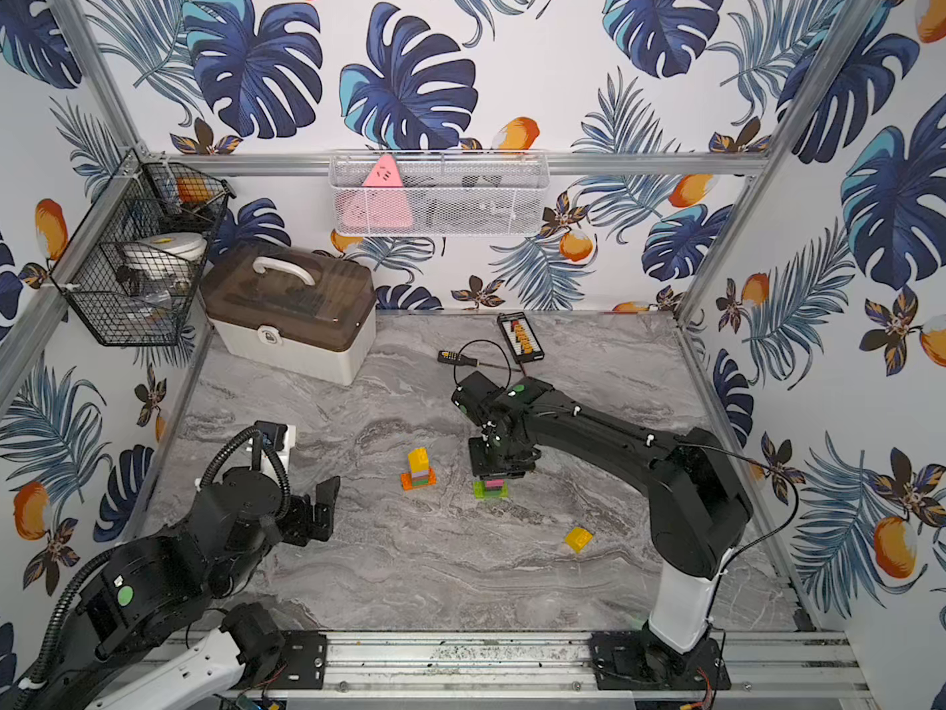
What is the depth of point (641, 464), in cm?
51.6
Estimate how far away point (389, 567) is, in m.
0.853
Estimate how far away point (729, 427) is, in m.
1.090
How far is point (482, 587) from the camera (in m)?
0.836
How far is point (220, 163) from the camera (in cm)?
95.3
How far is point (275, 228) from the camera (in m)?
1.092
